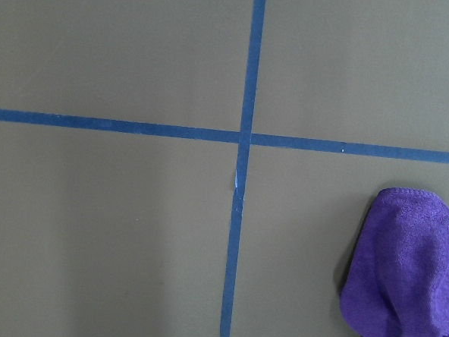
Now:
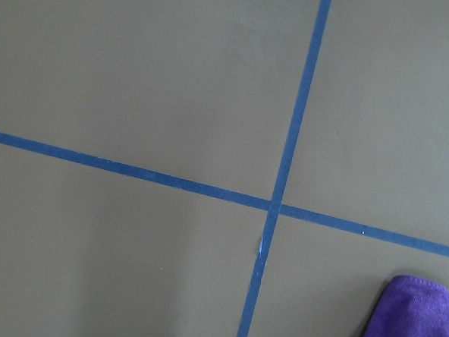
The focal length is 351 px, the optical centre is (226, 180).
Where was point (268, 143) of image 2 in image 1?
[228, 69]
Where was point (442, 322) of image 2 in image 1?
[432, 229]
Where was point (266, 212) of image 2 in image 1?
[237, 145]
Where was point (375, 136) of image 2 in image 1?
[344, 41]
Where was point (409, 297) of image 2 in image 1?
[397, 209]
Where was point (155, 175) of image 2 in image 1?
[112, 123]
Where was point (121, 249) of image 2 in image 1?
[92, 206]
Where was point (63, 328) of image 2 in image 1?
[50, 292]
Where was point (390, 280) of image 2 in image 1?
[376, 195]
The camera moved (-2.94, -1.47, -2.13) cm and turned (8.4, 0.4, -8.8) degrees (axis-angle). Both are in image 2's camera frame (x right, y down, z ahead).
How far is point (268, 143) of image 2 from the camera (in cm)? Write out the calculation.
In image 1: (228, 69)
Lens distortion: small
Without the rotation = (228, 69) rotated by (-8.4, -0.4, 8.8) degrees = (238, 125)
Shift in x = 238 - 268 = -30 px
Pixels from centre = 238 - 226 = 12 px
Depth = (focal length * move right - pixels from centre * move ahead) / shift = (351 * (-2.94) - 12 * (-2.13)) / (-30) = (-1031.94 - (-25.56)) / (-30) = -1006.38 / (-30) = 33.5 cm
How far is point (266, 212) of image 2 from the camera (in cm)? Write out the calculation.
In image 1: (237, 145)
Lens distortion: small
Without the rotation = (237, 145) rotated by (-8.4, -0.4, 8.8) degrees = (236, 198)
Shift in x = 236 - 266 = -30 px
Pixels from centre = 236 - 226 = 10 px
Depth = (focal length * move right - pixels from centre * move ahead) / shift = (351 * (-2.94) - 10 * (-2.13)) / (-30) = (-1031.94 - (-21.3)) / (-30) = -1010.64 / (-30) = 33.7 cm
